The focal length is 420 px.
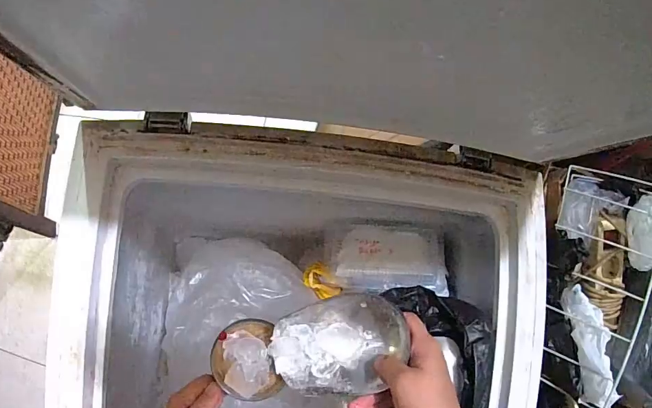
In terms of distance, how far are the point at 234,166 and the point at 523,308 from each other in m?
0.355

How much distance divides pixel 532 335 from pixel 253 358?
0.318 m

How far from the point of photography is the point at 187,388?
1.202 ft

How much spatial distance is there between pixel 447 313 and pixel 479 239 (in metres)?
0.116

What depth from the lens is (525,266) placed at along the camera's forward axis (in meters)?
0.453

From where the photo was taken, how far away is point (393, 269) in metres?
0.539

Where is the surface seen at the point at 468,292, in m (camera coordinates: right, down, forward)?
(0.191, 0.109, 0.526)

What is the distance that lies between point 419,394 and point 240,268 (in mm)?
329

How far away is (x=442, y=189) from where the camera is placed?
18.17 inches

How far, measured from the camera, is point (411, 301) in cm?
44.7

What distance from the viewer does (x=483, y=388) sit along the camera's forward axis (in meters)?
0.415

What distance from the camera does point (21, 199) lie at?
0.926 meters

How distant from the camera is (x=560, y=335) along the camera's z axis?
494 mm

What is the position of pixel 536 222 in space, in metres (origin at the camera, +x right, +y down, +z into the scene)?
(0.259, 0.013, 0.471)

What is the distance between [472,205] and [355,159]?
15.0 cm

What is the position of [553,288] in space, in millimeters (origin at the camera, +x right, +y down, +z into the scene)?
(318, 100, 514)

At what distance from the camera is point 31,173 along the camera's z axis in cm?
98.2
